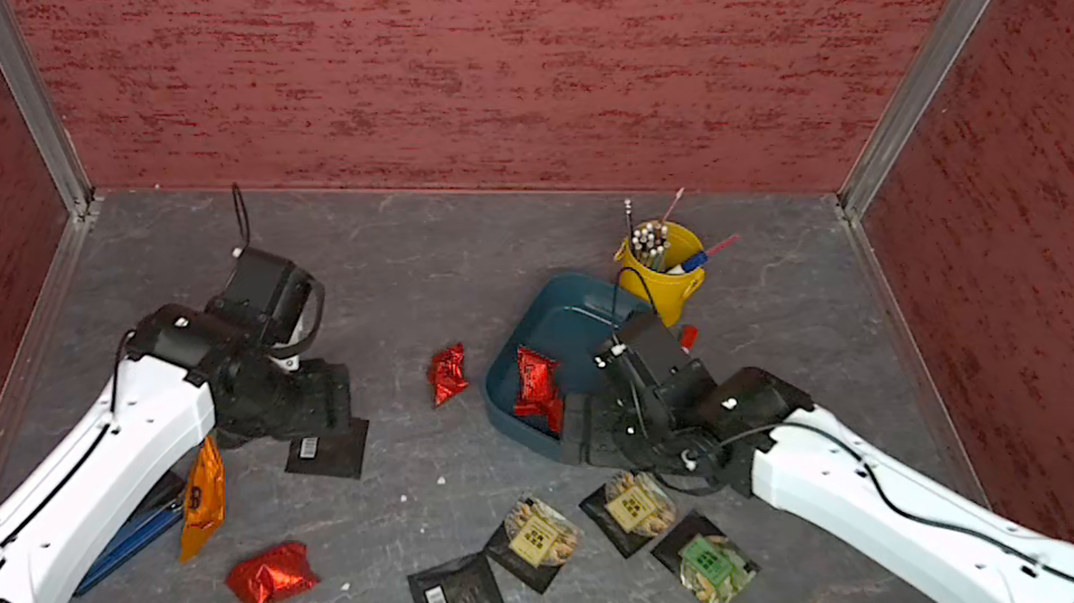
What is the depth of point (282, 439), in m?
0.722
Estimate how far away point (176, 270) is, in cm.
114.7
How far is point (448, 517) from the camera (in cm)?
91.6
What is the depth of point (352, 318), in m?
1.081
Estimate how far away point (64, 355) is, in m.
1.062
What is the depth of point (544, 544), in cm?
89.3
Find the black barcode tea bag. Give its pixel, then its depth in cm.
(461, 597), 85.8 cm
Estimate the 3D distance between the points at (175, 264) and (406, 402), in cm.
39.8
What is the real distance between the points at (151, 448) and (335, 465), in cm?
47.4
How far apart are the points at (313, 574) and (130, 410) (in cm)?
43.3
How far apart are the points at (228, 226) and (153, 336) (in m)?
0.652
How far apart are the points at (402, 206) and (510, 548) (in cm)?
53.8
